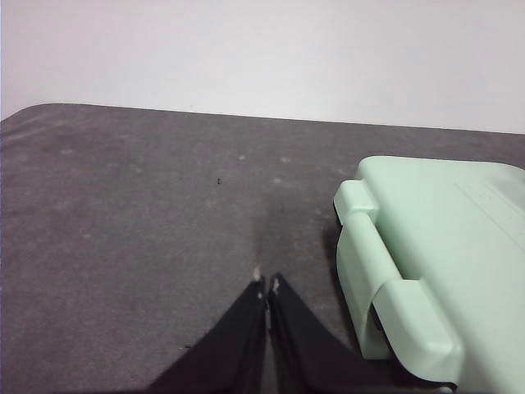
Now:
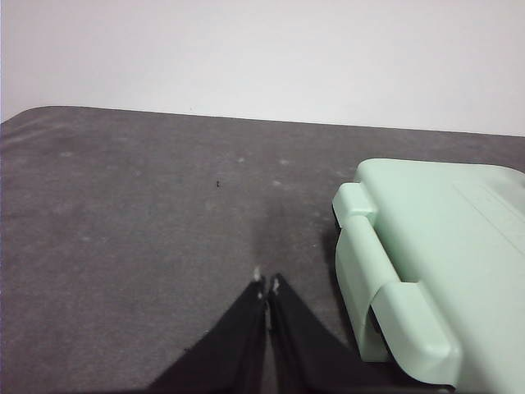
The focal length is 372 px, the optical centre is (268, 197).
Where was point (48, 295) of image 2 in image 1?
[49, 293]
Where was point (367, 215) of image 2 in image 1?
[368, 212]
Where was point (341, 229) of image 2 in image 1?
[342, 226]
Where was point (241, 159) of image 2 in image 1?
[242, 157]
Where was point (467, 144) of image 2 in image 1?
[468, 142]
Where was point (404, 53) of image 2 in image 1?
[406, 51]
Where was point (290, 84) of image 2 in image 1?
[291, 81]
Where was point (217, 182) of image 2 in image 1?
[218, 180]
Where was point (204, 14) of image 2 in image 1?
[205, 11]
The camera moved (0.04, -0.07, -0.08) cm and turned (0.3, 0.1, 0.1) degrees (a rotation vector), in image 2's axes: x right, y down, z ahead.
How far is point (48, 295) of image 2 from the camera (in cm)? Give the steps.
Same point in image 1: (49, 293)
Lens distortion: small
With the camera's turn undone = (49, 293) rotated by (-0.3, -0.1, -0.1) degrees = (48, 296)
Shift in y = 296 - 295 = 1 px, too small to triangulate
Estimated depth ≈ 28.4 cm
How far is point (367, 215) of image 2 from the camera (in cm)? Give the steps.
Same point in image 1: (368, 212)
Lens distortion: small
With the camera's turn undone = (368, 212) rotated by (-0.3, -0.1, -0.1) degrees = (367, 214)
Shift in y = 214 - 215 = -1 px, too small to triangulate
Estimated depth ≈ 28.3 cm
